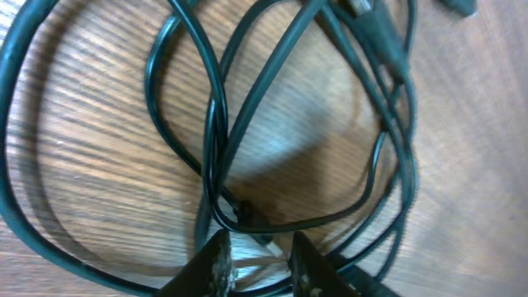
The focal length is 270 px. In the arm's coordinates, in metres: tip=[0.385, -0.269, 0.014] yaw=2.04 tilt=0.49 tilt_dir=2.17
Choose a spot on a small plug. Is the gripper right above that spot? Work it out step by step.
Small plug: pixel (252, 218)
Going straight down, the gripper lands at: (239, 212)
Offset right in the image ≈ 0.007 m
Offset up in the image ≈ -0.005 m
Image right, in the arm's axes = (cos(yaw), sin(yaw)) = (cos(2.04), sin(2.04)) = (-0.452, 0.892)
Image up, in the arm's axes = (-sin(yaw), cos(yaw)) = (-0.892, -0.452)
Move = offset right × image right + offset up × image up = 0.007 × (-0.452, 0.892) + (-0.005) × (-0.892, -0.452) = (0.001, 0.009) m
Target = tip + move = (0.385, -0.269) + (0.001, 0.009) = (0.386, -0.260) m
Distance to move = √(0.001² + 0.009²) = 0.009 m
Lined up (within 0.02 m)? 0.009 < 0.02, so yes
